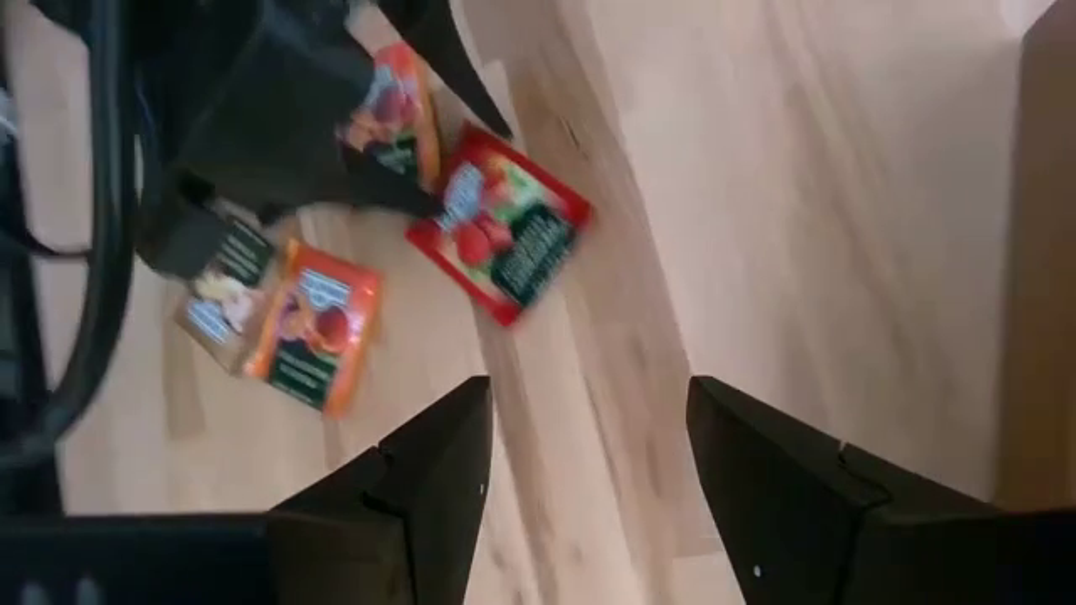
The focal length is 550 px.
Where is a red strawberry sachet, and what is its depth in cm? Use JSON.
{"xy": [498, 241], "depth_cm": 24.7}
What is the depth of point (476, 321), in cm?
25.1
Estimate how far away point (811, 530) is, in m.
0.07
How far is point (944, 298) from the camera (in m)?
0.19
